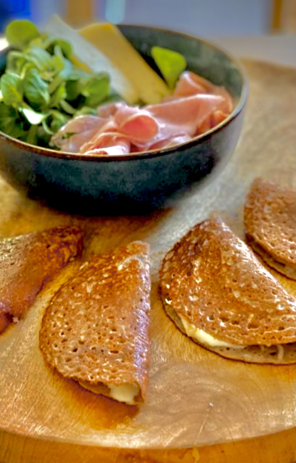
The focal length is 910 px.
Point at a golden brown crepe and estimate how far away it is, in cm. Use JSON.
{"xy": [103, 325], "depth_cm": 48.7}
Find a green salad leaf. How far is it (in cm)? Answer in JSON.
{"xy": [169, 64], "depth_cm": 64.4}
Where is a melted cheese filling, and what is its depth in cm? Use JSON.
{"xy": [205, 336], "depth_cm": 49.0}
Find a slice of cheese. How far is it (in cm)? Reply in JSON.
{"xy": [126, 60], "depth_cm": 65.4}
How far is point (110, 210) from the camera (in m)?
0.555
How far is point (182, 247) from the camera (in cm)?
53.6
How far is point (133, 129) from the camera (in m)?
0.560
